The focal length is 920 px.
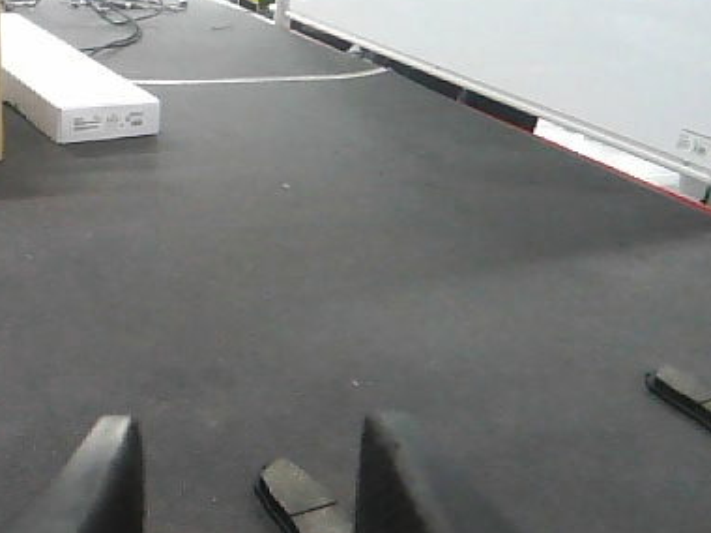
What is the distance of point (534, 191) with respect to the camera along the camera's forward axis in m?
1.157

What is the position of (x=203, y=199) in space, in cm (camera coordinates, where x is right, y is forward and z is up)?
(-16.7, 99.8, 7.4)

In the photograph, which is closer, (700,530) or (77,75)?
(700,530)

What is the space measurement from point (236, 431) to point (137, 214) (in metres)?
0.388

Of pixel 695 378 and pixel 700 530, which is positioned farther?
pixel 695 378

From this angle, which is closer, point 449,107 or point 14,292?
point 14,292

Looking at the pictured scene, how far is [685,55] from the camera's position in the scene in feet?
4.026

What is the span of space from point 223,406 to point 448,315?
25.5cm

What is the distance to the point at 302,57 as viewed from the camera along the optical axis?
5.727ft

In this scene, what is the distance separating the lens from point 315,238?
0.937 metres

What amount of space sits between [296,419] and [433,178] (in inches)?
22.86

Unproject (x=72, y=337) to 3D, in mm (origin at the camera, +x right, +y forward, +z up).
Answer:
(-218, 694, -55)

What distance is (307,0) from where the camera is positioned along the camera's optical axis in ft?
6.476

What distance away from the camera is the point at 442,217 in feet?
3.398

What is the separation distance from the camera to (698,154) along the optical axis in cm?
122.8

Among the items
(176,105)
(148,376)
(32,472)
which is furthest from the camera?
(176,105)

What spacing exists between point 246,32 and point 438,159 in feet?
2.720

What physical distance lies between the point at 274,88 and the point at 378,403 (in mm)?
914

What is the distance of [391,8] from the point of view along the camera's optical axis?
173.0 cm

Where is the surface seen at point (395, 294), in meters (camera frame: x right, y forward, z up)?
(0.035, 0.840, -0.025)

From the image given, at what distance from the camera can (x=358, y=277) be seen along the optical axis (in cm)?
86.4

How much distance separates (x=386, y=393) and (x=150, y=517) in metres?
0.217

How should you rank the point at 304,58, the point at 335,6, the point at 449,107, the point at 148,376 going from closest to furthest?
the point at 148,376 < the point at 449,107 < the point at 304,58 < the point at 335,6
